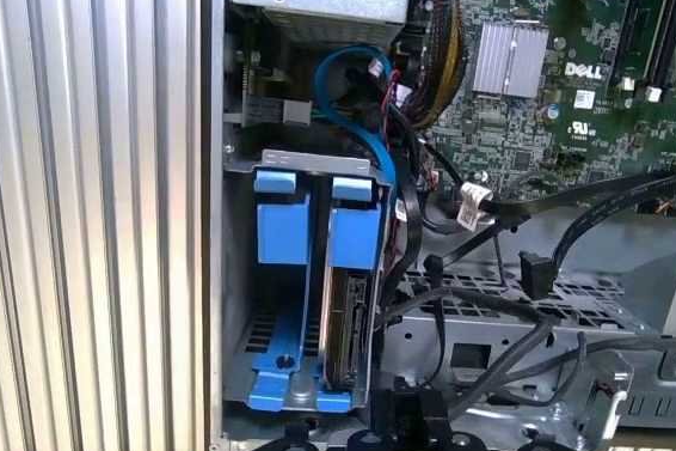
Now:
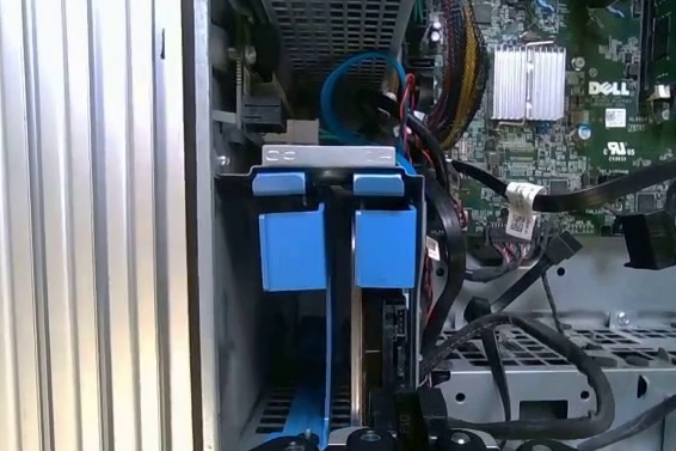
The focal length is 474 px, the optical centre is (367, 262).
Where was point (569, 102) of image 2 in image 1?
[544, 80]
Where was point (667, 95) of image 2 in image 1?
[630, 87]
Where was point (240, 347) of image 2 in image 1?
[236, 289]
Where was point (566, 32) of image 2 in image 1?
[554, 12]
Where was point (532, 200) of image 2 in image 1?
[478, 202]
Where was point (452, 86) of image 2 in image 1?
[432, 78]
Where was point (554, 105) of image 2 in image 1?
[530, 84]
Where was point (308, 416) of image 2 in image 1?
[287, 341]
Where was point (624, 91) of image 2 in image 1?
[597, 75]
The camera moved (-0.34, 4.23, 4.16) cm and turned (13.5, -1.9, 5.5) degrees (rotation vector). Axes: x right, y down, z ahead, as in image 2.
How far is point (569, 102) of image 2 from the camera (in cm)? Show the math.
Match in image 1: (544, 80)
Lens distortion: small
Corrected for the turn = (544, 80) rotated by (-13.5, 1.9, -5.5) degrees = (538, 182)
Shift in y = 182 - 102 = 80 px
Pixels from centre = 182 - 262 = -80 px
Depth = (focal length * move down - pixels from centre * move ahead) / shift = (474 * 4.23 - (-80) * 4.16) / 80 = (2005.02 - (-332.8)) / 80 = 2337.82 / 80 = 29.2 cm
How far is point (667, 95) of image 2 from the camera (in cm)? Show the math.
Match in image 1: (630, 87)
Lens distortion: small
Corrected for the turn = (630, 87) rotated by (-13.5, 1.9, -5.5) degrees = (622, 180)
Shift in y = 180 - 95 = 85 px
Pixels from centre = 180 - 262 = -82 px
Depth = (focal length * move down - pixels from centre * move ahead) / shift = (474 * 4.23 - (-82) * 4.16) / 85 = (2005.02 - (-341.12)) / 85 = 2346.14 / 85 = 27.6 cm
